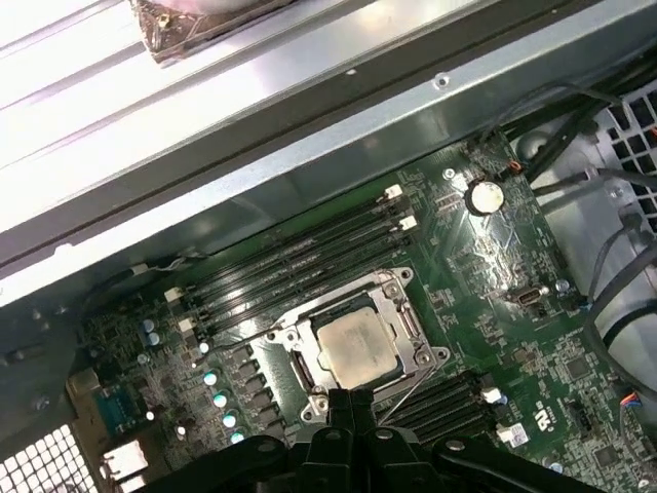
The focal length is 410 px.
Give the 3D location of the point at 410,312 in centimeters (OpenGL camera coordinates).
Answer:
(5.2, -3.8, -25.2)

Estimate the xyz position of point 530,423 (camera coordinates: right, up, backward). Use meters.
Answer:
(0.129, -0.109, -0.256)

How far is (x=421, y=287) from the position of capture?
0.848 ft

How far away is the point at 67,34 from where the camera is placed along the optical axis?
0.949ft

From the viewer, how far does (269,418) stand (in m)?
0.254

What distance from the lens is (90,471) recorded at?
0.736 ft

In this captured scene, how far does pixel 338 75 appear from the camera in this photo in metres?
0.111

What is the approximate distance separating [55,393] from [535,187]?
0.308 metres

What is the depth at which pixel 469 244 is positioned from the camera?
10.16 inches

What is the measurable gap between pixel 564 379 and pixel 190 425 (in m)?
0.240

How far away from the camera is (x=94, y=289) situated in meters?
0.206

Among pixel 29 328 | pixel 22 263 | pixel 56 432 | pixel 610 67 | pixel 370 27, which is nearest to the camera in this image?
pixel 22 263

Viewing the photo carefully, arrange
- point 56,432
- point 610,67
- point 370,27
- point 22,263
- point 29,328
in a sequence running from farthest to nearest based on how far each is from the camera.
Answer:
point 370,27 > point 610,67 > point 56,432 > point 29,328 > point 22,263

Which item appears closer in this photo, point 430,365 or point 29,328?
point 29,328

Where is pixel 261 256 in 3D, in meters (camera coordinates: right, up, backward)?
(-0.041, -0.003, -0.259)

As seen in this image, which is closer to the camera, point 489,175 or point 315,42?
point 489,175

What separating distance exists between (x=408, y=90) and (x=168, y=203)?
73mm

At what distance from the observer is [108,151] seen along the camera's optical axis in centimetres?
28.7

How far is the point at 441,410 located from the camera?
0.831 feet

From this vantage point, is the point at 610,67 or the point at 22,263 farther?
the point at 610,67

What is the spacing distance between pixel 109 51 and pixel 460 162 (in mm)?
257

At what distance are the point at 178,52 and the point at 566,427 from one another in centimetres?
36.0

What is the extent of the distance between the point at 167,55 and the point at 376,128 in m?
0.237
